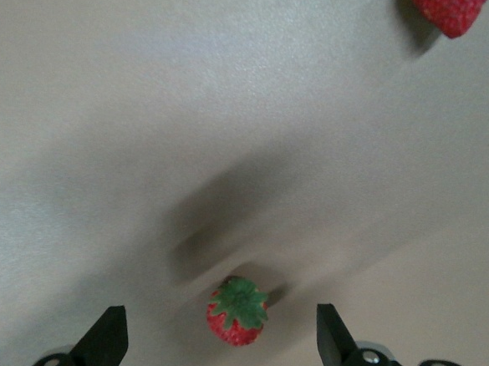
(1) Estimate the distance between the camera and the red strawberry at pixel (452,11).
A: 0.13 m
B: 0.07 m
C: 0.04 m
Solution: A
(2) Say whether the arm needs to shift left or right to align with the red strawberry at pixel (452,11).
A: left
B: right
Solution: B
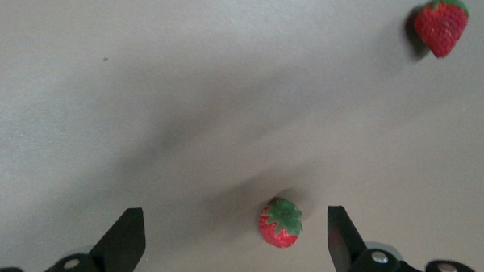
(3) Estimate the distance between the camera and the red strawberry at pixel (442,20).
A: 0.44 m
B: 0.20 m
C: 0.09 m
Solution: B
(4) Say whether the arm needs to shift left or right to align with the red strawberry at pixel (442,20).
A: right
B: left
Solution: A
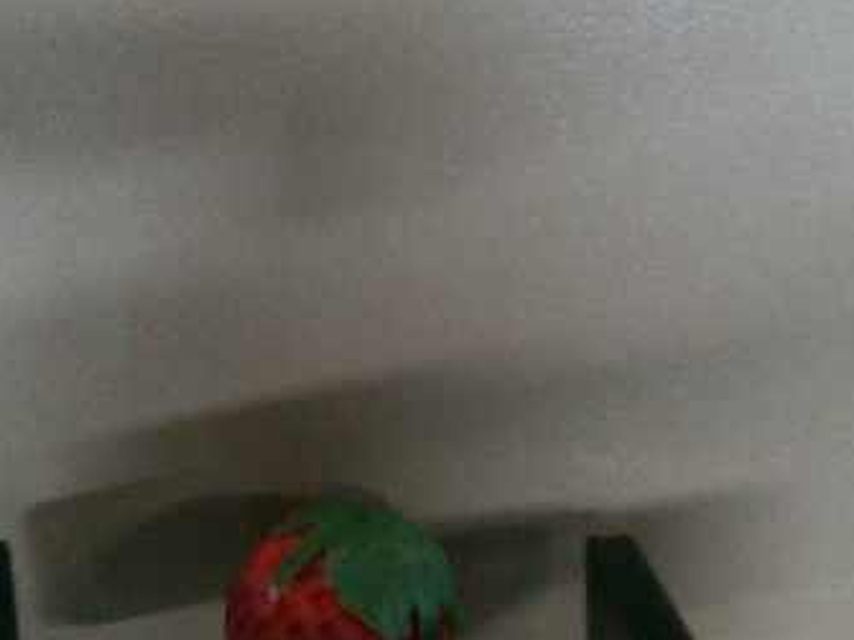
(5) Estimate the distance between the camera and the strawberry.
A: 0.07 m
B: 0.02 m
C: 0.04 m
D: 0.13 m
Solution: D
